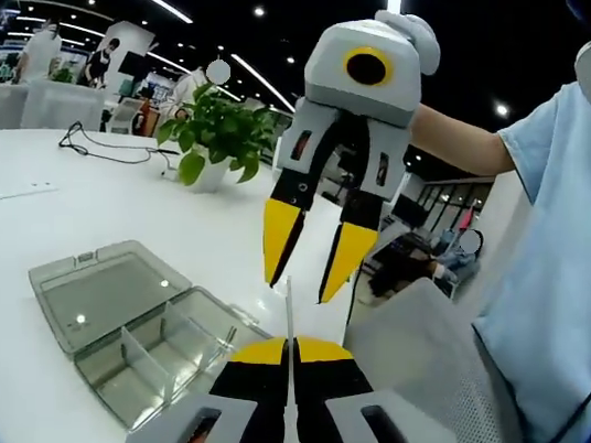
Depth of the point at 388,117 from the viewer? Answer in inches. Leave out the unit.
5.4
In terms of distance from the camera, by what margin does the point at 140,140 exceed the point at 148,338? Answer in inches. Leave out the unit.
27.9
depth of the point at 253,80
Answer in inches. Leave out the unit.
188.2
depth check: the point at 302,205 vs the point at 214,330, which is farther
point at 214,330
